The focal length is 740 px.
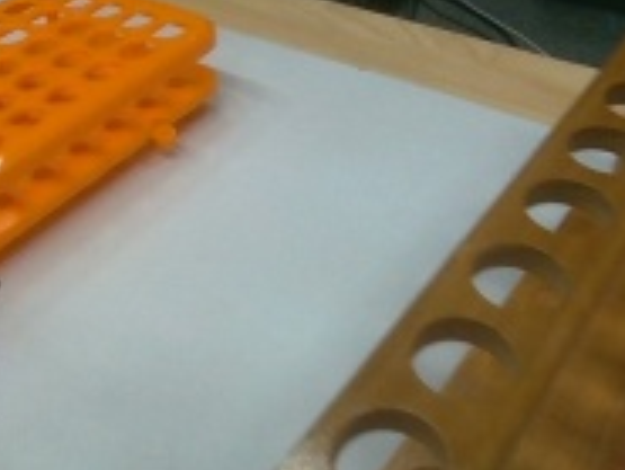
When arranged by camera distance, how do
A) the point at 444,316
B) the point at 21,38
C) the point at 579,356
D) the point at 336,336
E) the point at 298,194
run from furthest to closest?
1. the point at 21,38
2. the point at 298,194
3. the point at 336,336
4. the point at 579,356
5. the point at 444,316

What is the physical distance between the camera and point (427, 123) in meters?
0.374

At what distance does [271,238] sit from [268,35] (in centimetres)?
21.8

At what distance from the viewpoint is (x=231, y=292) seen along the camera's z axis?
293 millimetres

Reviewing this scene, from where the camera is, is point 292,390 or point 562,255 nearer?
point 562,255

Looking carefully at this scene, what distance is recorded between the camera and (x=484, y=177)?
341mm

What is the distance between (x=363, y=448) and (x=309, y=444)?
0.100 metres

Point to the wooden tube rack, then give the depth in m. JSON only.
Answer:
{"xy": [562, 248], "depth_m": 0.186}

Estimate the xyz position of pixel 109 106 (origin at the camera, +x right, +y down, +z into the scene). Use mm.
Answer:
(-90, -57, 317)

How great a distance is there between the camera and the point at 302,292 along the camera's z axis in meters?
0.292

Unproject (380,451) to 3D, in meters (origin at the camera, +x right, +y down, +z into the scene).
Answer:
(0.021, 0.070, 0.241)

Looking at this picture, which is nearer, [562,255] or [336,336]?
[562,255]

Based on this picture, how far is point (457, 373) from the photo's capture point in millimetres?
246

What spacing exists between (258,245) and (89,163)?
8.6cm

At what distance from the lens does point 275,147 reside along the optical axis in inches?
14.31

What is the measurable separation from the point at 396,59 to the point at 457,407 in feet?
1.115

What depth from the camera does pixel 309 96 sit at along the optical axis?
0.394m

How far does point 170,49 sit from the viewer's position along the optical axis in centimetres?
34.3
